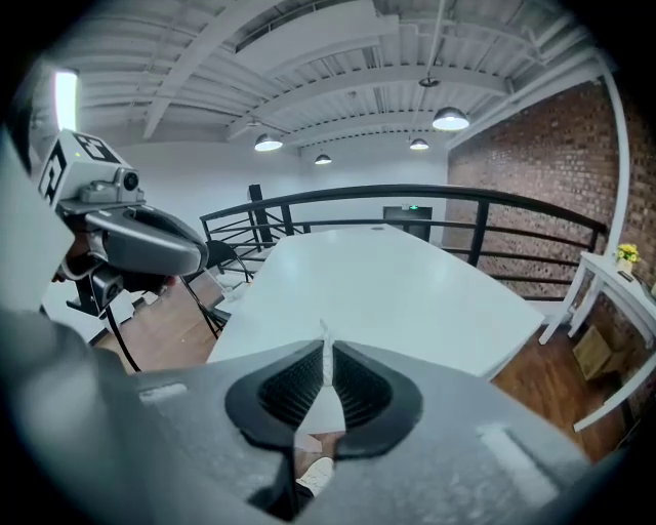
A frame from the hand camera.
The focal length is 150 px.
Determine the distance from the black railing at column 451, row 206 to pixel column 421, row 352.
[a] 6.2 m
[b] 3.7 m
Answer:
a
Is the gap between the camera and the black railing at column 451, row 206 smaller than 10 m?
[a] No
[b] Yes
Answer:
b
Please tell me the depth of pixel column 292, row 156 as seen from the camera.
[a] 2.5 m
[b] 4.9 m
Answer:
b
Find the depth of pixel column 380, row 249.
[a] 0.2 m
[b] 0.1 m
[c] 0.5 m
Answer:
c
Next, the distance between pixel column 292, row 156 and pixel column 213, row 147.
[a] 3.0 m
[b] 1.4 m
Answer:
a
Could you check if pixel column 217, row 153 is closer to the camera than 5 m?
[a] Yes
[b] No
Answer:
a
